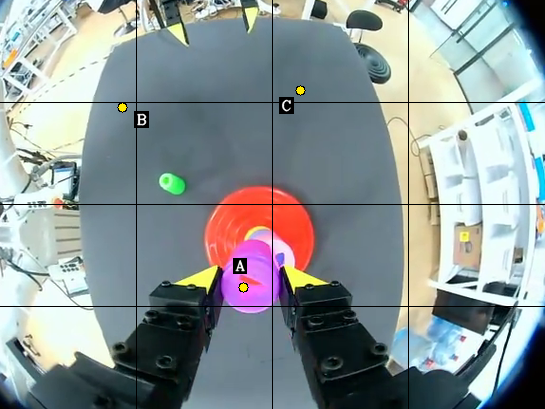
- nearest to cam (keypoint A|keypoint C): Keypoint A.
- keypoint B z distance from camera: 30 centimeters.
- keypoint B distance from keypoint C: 38 centimeters.
